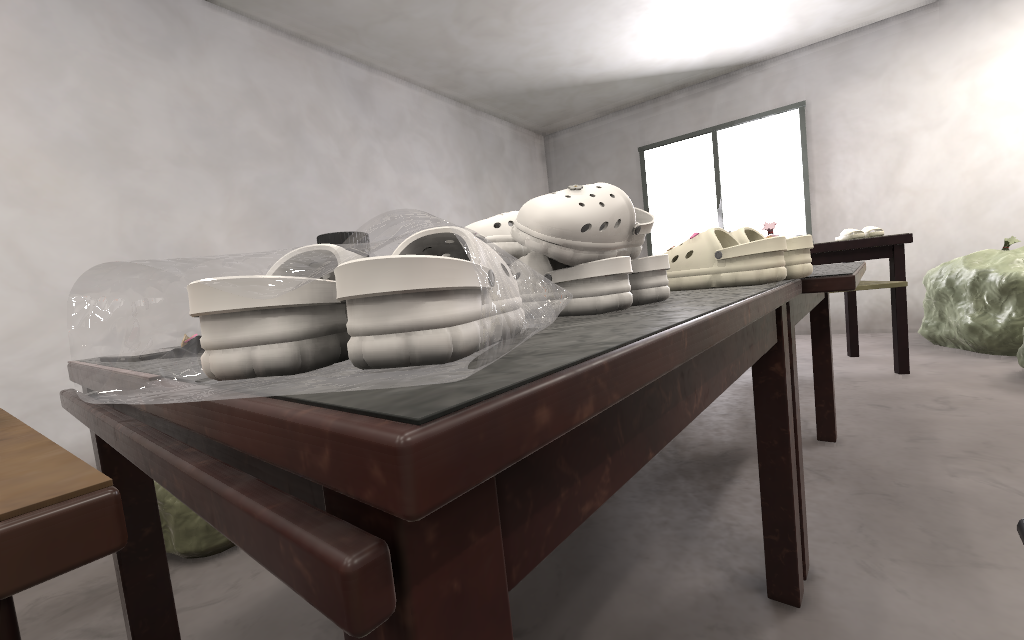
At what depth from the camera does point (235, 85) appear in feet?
9.86

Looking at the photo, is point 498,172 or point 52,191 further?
point 498,172

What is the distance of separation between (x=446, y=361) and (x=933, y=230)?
5.43m

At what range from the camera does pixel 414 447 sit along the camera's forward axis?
0.563 ft

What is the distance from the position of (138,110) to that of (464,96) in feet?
9.64

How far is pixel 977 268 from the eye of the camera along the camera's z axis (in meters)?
3.13

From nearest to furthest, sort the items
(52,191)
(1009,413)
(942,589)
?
(942,589) < (1009,413) < (52,191)

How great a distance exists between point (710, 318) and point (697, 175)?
5.29m

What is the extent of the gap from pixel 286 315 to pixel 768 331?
0.93m

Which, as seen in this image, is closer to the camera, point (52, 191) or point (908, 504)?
point (908, 504)

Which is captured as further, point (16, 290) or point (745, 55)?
point (745, 55)

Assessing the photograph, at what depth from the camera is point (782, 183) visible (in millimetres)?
4635

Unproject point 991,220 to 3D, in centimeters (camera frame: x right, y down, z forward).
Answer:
(412.5, -85.6, 379.9)

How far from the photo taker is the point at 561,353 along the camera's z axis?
1.000 ft

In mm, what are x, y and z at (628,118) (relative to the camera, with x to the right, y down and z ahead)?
(1451, -2510, 5501)

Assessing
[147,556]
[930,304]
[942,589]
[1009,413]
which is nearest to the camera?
[147,556]

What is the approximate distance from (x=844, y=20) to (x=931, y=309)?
2.68m

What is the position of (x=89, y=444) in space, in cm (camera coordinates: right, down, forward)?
(-224.5, 66.2, 234.7)

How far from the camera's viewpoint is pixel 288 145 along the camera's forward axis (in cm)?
328.2

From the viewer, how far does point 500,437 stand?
0.689 ft

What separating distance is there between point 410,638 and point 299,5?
3899mm

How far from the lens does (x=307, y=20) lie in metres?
3.19

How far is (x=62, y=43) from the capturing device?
2.33m
